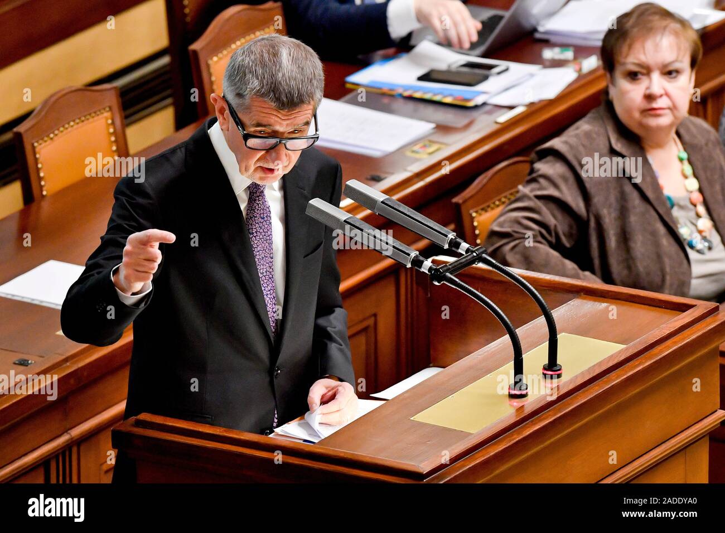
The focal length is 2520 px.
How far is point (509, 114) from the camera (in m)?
8.49
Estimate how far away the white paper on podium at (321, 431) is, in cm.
472.7
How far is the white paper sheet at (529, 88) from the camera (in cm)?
884.4
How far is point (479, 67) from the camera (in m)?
9.20
